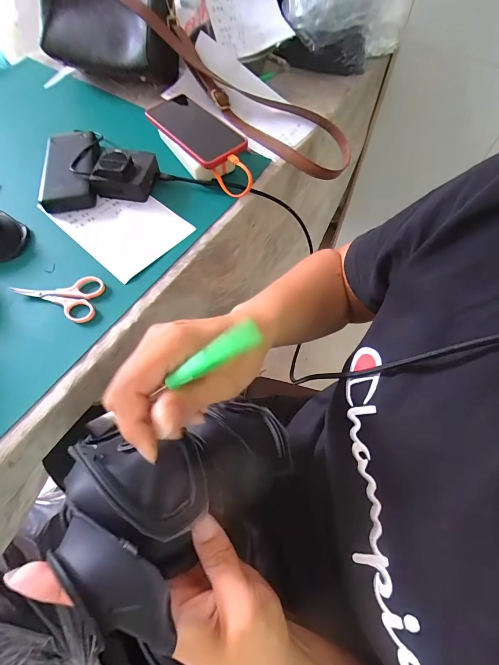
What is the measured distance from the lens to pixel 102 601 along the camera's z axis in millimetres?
166

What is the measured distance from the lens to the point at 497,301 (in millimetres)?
198

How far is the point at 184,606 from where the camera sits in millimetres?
183

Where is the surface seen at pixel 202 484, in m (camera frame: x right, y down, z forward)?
(-0.030, 0.098, 0.210)

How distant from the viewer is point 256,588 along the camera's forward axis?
0.621ft

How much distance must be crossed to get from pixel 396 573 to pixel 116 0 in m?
0.832

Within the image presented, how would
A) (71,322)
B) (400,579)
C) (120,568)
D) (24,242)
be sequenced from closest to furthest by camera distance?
(120,568) → (400,579) → (71,322) → (24,242)

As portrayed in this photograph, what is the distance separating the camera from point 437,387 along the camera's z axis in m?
0.208

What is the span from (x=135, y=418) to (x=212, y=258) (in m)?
0.321

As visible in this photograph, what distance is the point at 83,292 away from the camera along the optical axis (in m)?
0.404

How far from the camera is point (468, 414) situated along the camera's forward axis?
0.188 m

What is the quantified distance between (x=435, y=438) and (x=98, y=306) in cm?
37.6

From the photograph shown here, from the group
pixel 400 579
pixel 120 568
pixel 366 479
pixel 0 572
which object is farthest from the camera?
pixel 0 572

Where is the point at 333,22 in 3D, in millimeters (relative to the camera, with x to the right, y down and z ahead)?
(146, -542, 570)

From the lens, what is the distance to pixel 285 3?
600 mm

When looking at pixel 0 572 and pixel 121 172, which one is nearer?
pixel 121 172

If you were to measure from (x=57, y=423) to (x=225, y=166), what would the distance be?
40.9cm

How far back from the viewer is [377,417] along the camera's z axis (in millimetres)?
237

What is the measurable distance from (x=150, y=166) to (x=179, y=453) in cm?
43.0

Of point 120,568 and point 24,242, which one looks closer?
point 120,568

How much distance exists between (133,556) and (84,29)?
78.7cm

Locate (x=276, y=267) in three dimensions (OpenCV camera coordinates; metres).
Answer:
(0.060, -0.144, 0.720)

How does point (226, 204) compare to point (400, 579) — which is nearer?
point (400, 579)
